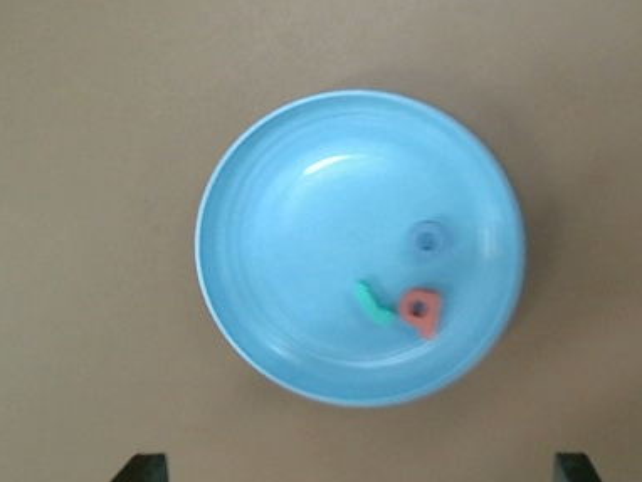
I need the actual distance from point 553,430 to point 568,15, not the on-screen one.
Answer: 26.9 centimetres
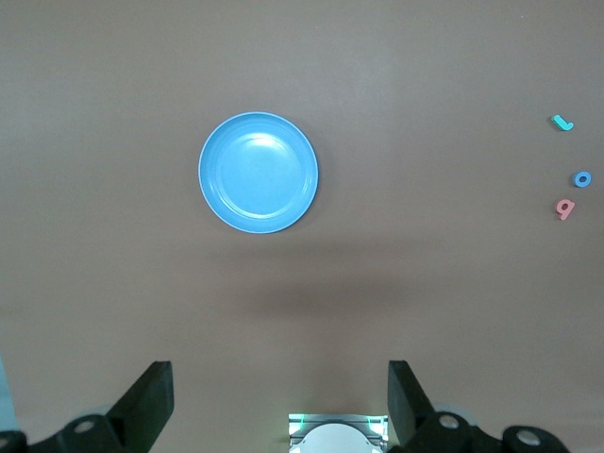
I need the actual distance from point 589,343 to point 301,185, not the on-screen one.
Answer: 59.1 centimetres
